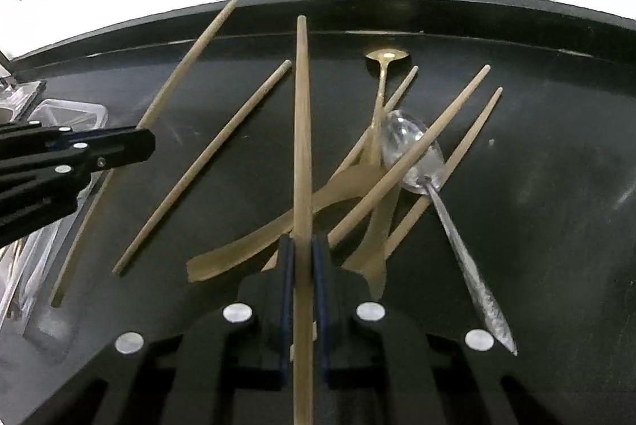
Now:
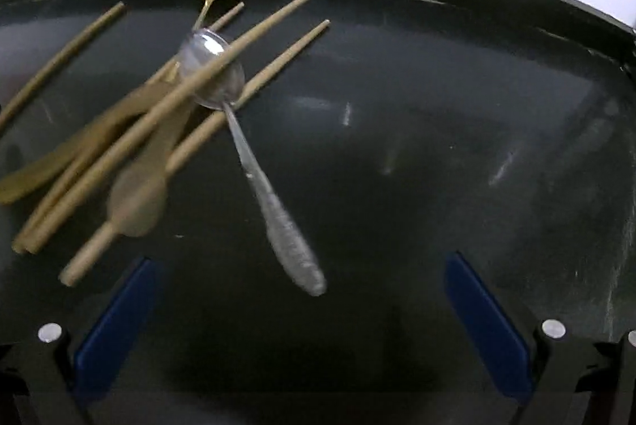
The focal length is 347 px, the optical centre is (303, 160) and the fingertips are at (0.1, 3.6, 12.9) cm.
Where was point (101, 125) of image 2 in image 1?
[308, 211]
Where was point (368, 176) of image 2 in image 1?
[550, 247]
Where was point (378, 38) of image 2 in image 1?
[546, 102]
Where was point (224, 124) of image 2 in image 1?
[429, 207]
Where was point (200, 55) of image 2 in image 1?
[400, 139]
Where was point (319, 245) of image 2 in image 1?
[508, 312]
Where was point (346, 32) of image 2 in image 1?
[517, 96]
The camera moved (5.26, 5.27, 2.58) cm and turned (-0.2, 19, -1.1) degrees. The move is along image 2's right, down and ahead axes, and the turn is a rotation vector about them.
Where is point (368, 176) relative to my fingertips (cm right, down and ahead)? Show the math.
In image 1: (550, 247)
Lens distortion: too large to triangulate
Estimated depth: about 18.1 cm
Right of the camera = (x - centre x) * depth / focal length = (368 - 303) * 18.1 / 347 = 3.4 cm
Down from the camera = (y - centre y) * depth / focal length = (176 - 160) * 18.1 / 347 = 0.8 cm
Offset = (right, down, depth) - fingertips = (3.4, 0.8, 18.1) - (0.1, 3.6, 12.9) = (3.3, -2.8, 5.2) cm
Between the fingers? no
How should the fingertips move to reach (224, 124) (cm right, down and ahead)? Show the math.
In image 1: (429, 207)
Lens distortion: too large to triangulate
Estimated depth: about 19.8 cm
Right of the camera = (x - centre x) * depth / focal length = (224 - 303) * 19.8 / 347 = -4.5 cm
Down from the camera = (y - centre y) * depth / focal length = (124 - 160) * 19.8 / 347 = -2.1 cm
Offset = (right, down, depth) - fingertips = (-4.5, -2.1, 19.8) - (0.1, 3.6, 12.9) = (-4.6, -5.7, 6.9) cm
Between the fingers? no
